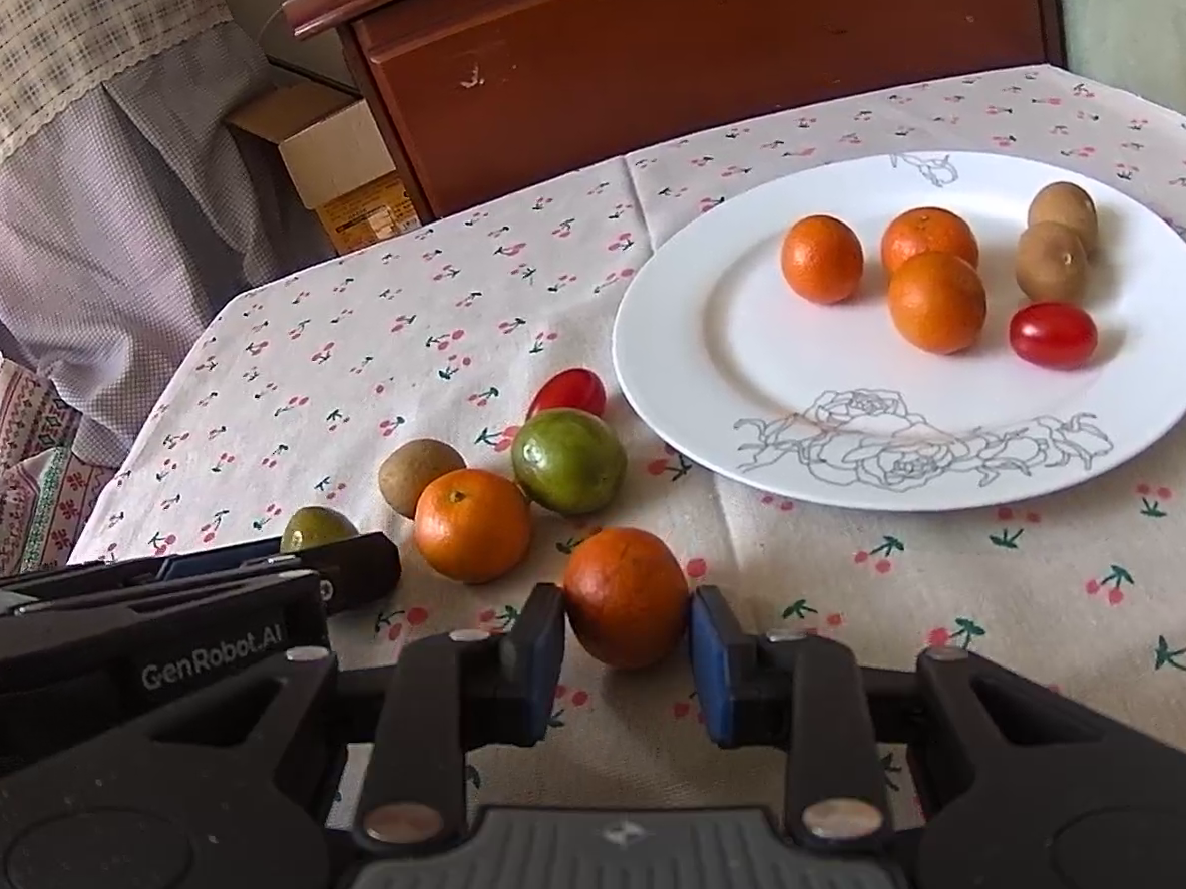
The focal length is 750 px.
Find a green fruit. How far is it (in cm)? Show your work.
Position in the image: (567, 452)
Edges: (515, 438), (621, 483)
Size in the image = sqrt((621 - 515)^2 + (483 - 438)^2) = 115 px
Real size ≈ 3.2 cm
Depth = focal length * real size / size in the image = 750 * 3.2 / 115 = 20.9 cm
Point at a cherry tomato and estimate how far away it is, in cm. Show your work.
Position in the image: (578, 389)
Edges: (536, 393), (605, 392)
Size in the image = sqrt((605 - 536)^2 + (393 - 392)^2) = 69 px
Real size ≈ 2.2 cm
Depth = focal length * real size / size in the image = 750 * 2.2 / 69 = 23.9 cm
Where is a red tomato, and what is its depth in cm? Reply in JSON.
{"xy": [1052, 335], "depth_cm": 18.2}
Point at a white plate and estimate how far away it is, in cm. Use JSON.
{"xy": [795, 398], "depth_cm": 21.5}
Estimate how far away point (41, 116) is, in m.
0.428
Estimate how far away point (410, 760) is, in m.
0.067
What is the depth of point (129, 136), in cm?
47.5
